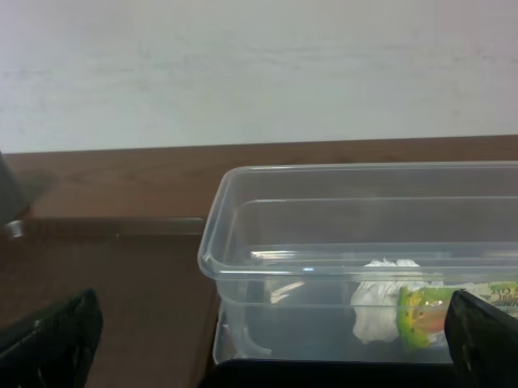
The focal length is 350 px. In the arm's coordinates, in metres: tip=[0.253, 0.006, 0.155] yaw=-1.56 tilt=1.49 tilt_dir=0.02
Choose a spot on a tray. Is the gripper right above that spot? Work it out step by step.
Tray: at (36, 262)
Going straight down, the gripper lands: below the picture
Gap right in the picture ≈ -0.272 m
Gap up in the picture ≈ 0.225 m
Picture right, in the arm's axes = (cos(yaw), sin(yaw)) = (cos(-1.56), sin(-1.56)) = (0.011, -1.000)
Picture up, in the arm's axes = (-sin(yaw), cos(yaw)) = (1.000, 0.011)
Move = gap right * picture right + gap up * picture up = -0.272 * (0.011, -1.000) + 0.225 * (1.000, 0.011) = (0.222, 0.274) m
Goal = tip + move = (0.253, 0.006) + (0.222, 0.274) = (0.475, 0.280) m
Length of the move = sqrt(0.222^2 + 0.274^2) = 0.353 m
Lined up (within 0.02 m)? 0.353 >= 0.02, so no
